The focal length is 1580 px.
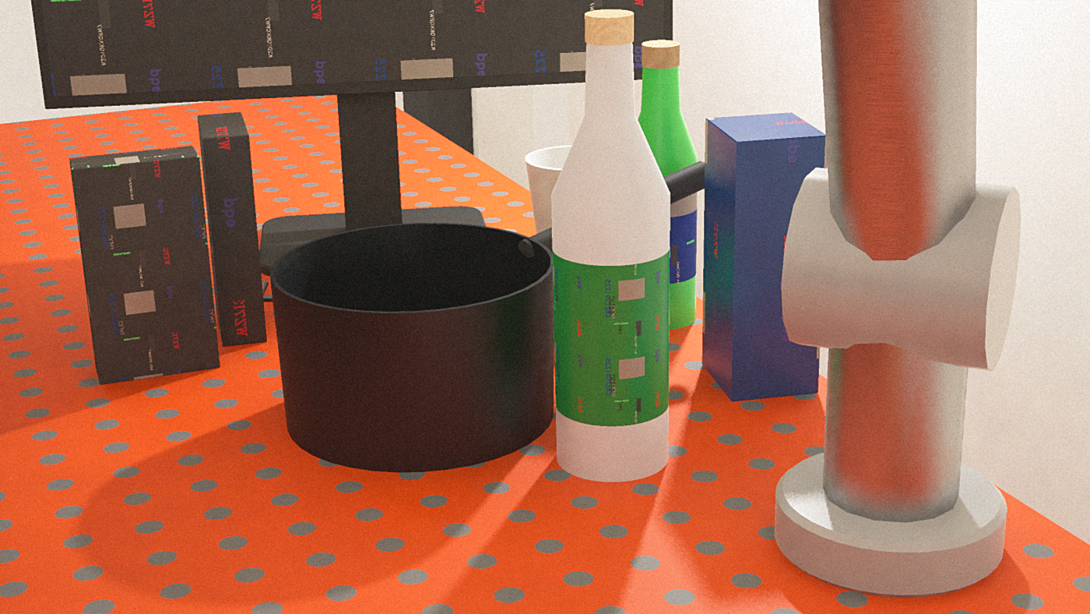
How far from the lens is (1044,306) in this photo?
145.1 cm

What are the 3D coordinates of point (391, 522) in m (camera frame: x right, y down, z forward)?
(-0.097, 0.135, 0.996)

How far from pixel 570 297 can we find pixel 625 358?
53 mm

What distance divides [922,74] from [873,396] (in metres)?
0.197

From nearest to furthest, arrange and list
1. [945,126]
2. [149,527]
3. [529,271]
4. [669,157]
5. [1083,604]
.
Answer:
[945,126] → [1083,604] → [149,527] → [529,271] → [669,157]

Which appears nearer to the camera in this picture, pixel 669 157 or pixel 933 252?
pixel 933 252

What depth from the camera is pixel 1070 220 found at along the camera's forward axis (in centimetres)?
140.1

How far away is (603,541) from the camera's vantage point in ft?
3.173

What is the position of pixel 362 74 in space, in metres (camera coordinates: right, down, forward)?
(-0.170, -0.217, 1.478)

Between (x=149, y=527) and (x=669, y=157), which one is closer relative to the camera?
(x=149, y=527)

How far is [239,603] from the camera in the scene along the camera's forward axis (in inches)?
35.70

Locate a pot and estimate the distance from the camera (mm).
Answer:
(423,359), 1034 mm

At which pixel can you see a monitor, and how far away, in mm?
(322, 63), 1470 mm

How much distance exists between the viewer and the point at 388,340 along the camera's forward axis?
3.372ft

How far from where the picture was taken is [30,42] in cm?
341.1

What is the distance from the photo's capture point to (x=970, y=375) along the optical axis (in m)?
1.571

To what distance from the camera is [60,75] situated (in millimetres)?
1442

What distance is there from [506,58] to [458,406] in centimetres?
53.3

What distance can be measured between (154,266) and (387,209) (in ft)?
1.208
